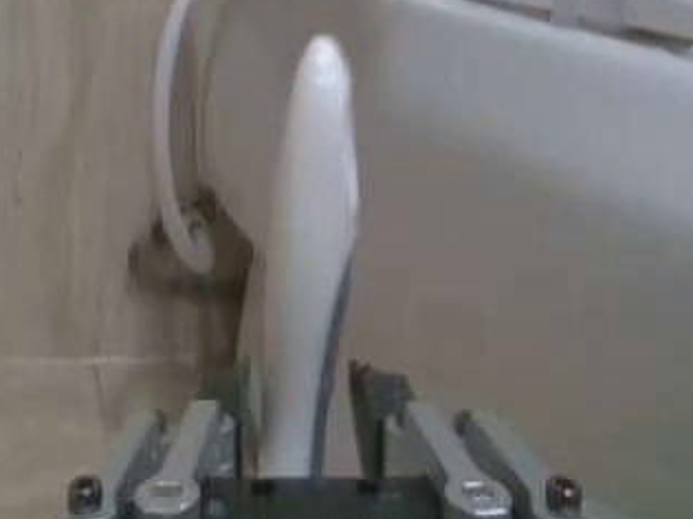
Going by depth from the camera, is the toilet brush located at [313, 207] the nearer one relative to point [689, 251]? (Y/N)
Y

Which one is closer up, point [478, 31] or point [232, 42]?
point [478, 31]

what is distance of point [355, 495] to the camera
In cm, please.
13.7 cm

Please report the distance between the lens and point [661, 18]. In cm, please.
65.1 cm

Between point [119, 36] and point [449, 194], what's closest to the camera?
point [449, 194]

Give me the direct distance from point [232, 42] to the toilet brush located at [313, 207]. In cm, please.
49.8 cm

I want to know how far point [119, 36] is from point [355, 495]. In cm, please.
76.2 cm

